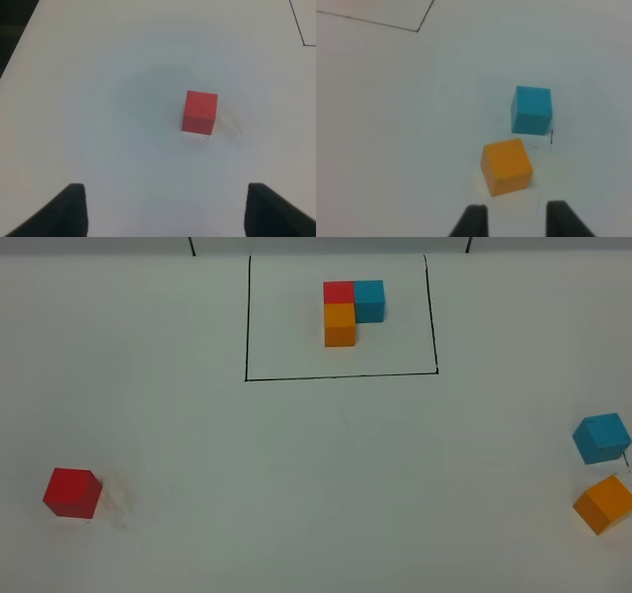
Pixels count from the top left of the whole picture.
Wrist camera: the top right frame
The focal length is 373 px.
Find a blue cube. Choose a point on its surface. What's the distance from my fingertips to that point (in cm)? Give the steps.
Where the fingertips would meet: pixel (513, 224), depth ≈ 12.0 cm
Blue cube: pixel (531, 109), depth ≈ 41.5 cm
Ahead = object depth − fingertip depth = 41.5 − 12.0 = 29.5 cm
Right of the fingertips ≈ 3.2 cm
Down from the fingertips ≈ -5.2 cm
Straight-line distance = √(ahead² + right² + down²) = √(29.5² + 3.2² + (-5.2)²) = 30.1 cm
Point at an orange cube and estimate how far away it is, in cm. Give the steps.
Position in the image: (506, 167)
Edges: (500, 142), (513, 191)
Apparent span = √((513 − 500)² + (191 − 142)²) = 51 px
Physical span ≈ 5.3 cm
Distance from the camera = focal length × physical span / apparent span = 373 × 5.3 / 51 = 38.8 cm
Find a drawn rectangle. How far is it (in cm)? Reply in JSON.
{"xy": [418, 30], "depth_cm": 54.0}
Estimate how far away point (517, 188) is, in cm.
39.0
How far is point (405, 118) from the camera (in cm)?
43.7
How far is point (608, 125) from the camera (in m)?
0.470
